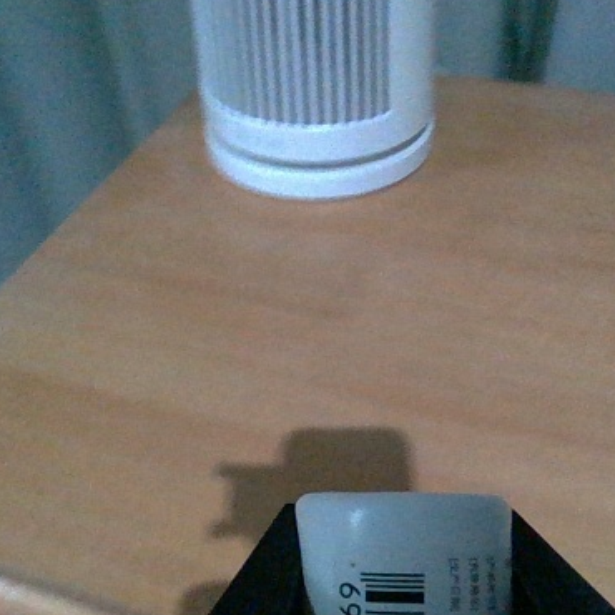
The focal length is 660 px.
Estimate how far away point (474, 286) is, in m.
0.283
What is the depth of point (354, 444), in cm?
22.9
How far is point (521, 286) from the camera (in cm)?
28.2
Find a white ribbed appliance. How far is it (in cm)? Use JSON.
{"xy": [313, 73], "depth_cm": 28.7}
